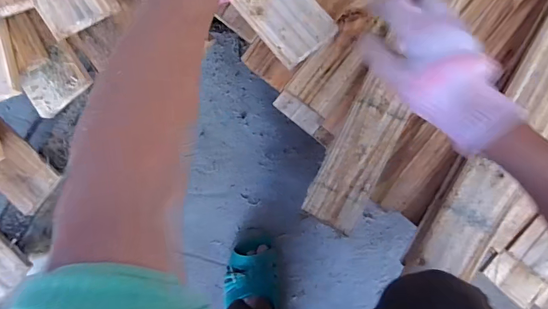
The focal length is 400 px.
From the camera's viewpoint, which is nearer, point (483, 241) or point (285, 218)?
point (483, 241)

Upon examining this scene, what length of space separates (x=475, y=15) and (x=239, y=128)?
0.412 metres

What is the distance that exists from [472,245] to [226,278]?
1.314 ft

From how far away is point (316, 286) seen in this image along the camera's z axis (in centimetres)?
70.7

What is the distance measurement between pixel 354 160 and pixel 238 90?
307 mm

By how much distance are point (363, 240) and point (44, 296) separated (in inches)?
23.77

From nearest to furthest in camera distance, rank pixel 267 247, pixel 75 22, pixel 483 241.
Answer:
pixel 75 22
pixel 483 241
pixel 267 247

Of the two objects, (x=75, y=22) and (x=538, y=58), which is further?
(x=538, y=58)

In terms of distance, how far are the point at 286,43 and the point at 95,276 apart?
0.331 m

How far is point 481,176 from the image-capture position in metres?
0.483

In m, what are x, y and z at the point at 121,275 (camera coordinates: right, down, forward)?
(-0.067, 0.053, 0.175)

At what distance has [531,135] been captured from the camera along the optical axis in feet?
1.084

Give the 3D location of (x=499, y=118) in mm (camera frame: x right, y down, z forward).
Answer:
(182, -29, 321)

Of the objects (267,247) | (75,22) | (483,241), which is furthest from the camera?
(267,247)

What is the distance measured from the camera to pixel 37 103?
0.478 m

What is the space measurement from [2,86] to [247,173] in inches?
15.59

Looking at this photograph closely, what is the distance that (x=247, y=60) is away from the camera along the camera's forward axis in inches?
21.85

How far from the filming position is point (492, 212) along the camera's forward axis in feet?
1.578

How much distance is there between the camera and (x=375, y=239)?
2.311 ft

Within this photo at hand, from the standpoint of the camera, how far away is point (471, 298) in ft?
1.255

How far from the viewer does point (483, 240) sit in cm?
48.1

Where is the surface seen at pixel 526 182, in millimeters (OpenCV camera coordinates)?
(207, 23, 327)

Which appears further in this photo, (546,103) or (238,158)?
(238,158)
